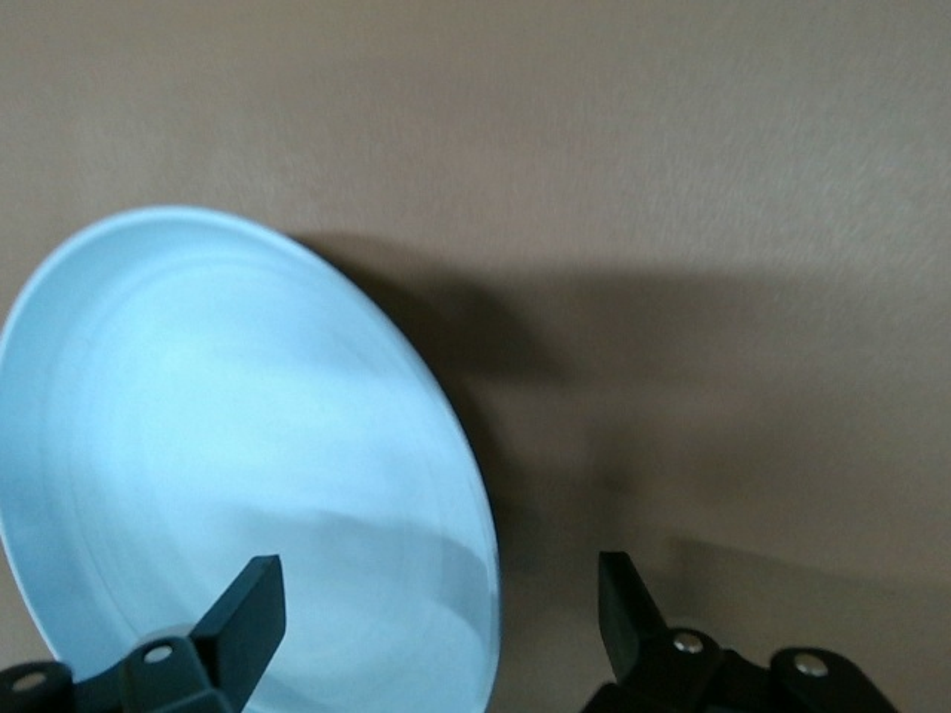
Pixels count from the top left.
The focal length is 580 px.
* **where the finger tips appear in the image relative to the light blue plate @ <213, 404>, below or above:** below
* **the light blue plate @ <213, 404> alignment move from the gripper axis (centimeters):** left: 8.2, up: 3.9
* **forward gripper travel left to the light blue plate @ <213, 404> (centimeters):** 4.3
